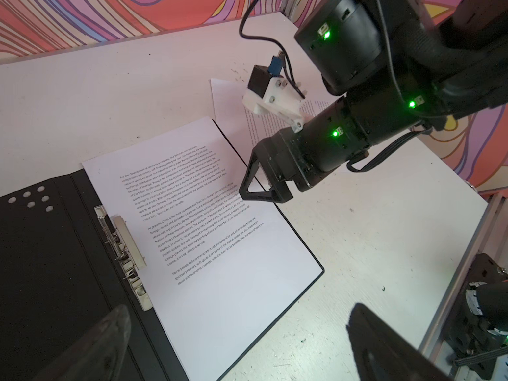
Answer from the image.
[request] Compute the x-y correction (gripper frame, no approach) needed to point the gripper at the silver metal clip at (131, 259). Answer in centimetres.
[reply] left 12.6 cm / down 9.9 cm
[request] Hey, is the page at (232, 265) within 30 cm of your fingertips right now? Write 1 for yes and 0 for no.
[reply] 1
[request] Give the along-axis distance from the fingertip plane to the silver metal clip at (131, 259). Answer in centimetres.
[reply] approx. 14.6 cm
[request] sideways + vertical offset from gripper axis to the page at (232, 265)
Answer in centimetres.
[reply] left 0.4 cm / down 12.7 cm
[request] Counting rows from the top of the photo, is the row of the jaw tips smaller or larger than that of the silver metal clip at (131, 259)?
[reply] larger
